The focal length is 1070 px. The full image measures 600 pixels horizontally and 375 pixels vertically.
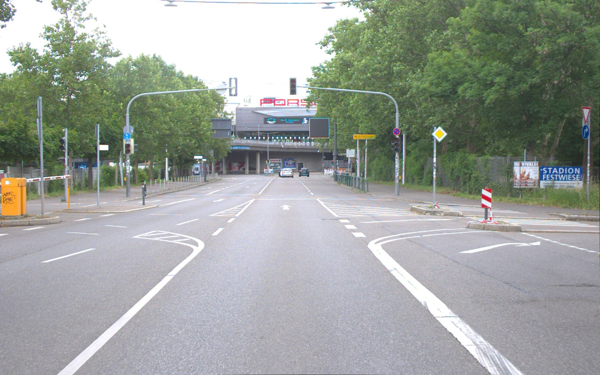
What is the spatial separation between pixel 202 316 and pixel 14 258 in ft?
27.2

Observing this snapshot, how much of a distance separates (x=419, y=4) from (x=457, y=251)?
47390 mm

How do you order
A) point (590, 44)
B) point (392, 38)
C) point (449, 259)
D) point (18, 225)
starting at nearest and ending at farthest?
point (449, 259) < point (18, 225) < point (590, 44) < point (392, 38)

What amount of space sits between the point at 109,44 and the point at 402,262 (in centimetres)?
4858

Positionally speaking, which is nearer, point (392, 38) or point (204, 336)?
point (204, 336)

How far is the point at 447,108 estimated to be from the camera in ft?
197

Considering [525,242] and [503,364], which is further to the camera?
[525,242]

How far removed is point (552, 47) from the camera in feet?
147

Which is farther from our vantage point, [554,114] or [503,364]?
[554,114]

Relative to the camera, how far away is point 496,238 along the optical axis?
23840 millimetres

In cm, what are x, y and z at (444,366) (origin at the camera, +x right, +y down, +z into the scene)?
(115, 143, 841)

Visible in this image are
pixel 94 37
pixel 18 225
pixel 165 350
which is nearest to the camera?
pixel 165 350

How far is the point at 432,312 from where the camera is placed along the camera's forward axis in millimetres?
11422

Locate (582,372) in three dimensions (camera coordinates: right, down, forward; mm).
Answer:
(2158, 1422, 8115)

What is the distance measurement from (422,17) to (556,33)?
63.9 feet

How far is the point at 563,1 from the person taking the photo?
44.7 metres

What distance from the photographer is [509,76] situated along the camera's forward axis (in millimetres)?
47440

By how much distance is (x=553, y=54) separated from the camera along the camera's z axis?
46410mm

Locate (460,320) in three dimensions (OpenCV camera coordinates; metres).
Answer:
(1.62, 1.36, 10.70)

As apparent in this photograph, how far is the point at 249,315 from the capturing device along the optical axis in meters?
11.0

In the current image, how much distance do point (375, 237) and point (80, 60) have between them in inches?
1734

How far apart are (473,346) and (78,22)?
183ft

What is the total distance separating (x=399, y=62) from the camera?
6522 cm
